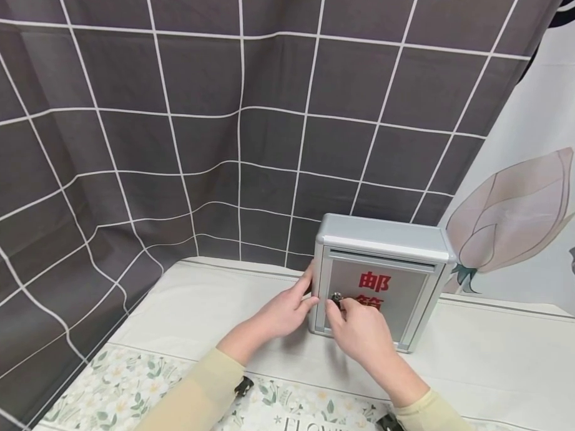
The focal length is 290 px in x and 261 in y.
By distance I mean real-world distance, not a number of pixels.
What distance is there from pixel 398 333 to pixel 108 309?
579 millimetres

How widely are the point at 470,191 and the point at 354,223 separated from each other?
0.258m

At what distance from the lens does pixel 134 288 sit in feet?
2.201

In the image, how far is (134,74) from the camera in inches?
17.89

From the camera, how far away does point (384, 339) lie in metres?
0.446

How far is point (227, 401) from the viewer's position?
0.445m

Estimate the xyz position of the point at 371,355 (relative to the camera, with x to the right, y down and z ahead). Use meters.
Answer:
(0.121, 0.225, 0.421)

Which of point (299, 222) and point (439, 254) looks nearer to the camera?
point (439, 254)

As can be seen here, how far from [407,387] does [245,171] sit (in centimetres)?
49.2

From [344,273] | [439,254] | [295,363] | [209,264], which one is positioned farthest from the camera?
[209,264]

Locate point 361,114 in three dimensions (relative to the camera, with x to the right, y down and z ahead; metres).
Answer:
(0.127, -0.191, 0.502)

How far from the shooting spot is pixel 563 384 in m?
0.532

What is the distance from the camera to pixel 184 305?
2.238ft

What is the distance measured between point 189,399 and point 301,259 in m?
0.416

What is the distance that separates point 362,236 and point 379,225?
46mm

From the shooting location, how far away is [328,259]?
1.636ft

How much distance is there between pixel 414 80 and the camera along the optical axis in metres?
0.459

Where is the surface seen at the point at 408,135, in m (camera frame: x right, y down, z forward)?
(0.212, -0.154, 0.513)

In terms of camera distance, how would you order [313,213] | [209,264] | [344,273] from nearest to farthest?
1. [344,273]
2. [313,213]
3. [209,264]

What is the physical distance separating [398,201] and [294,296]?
29.5 centimetres

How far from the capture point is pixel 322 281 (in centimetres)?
52.8

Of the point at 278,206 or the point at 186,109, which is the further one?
the point at 278,206

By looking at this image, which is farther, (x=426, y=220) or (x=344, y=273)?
(x=426, y=220)
